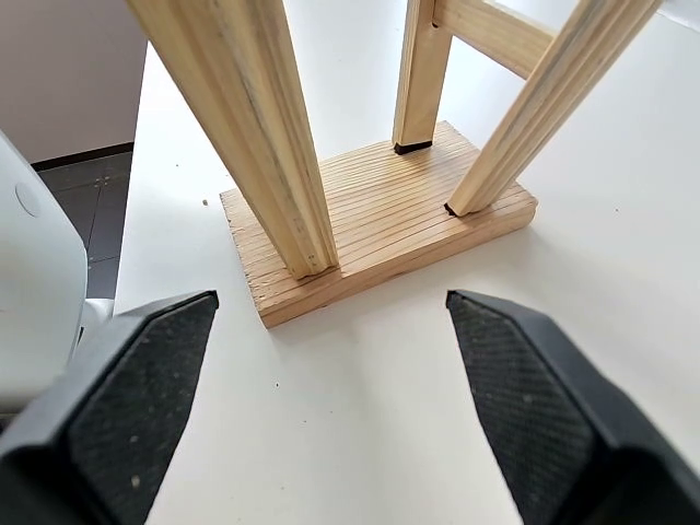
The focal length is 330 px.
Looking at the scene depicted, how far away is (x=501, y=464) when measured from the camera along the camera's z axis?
0.243 ft

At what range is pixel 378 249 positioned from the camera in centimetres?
23.8

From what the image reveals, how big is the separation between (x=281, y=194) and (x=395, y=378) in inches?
5.13

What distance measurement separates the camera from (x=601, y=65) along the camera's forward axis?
15.1cm

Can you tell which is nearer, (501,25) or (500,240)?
(501,25)

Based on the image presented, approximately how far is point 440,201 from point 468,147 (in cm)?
7.4

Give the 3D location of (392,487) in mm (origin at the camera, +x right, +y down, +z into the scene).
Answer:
(26, 109, 176)

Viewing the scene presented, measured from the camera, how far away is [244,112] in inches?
4.76

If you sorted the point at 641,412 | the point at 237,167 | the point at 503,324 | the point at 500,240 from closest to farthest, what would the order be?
the point at 641,412, the point at 503,324, the point at 237,167, the point at 500,240

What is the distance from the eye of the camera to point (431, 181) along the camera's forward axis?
0.902 feet

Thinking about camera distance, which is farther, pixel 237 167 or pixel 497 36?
pixel 497 36

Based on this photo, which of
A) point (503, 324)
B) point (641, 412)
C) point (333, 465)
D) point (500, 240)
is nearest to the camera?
point (641, 412)

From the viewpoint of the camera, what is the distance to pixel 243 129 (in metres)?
0.13

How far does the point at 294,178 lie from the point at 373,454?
0.15 metres

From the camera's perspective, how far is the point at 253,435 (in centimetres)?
19.6

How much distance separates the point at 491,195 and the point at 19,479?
0.845 ft

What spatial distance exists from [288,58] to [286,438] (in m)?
0.19

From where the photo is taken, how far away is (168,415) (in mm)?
74

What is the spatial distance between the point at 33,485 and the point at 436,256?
24.0 cm

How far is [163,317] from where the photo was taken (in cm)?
7.5

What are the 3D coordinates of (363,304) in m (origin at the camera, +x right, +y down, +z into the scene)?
(0.015, 0.017, 0.241)

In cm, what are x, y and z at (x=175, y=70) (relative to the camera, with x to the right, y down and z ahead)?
(-5.3, -6.7, 10.5)
